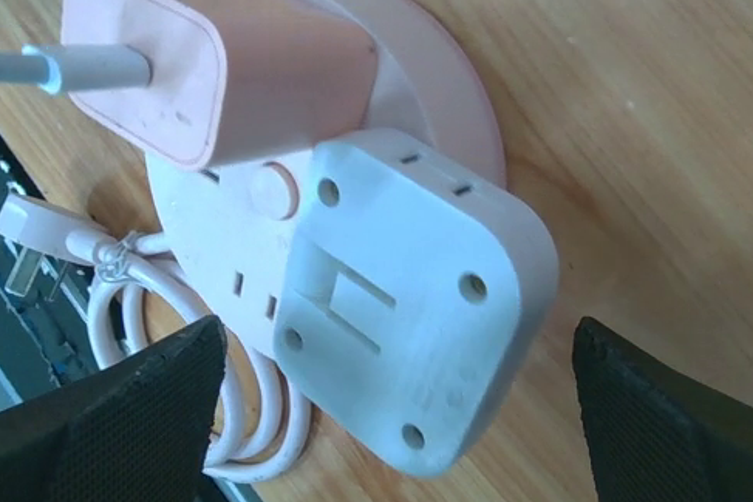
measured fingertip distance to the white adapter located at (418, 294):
2.5 centimetres.
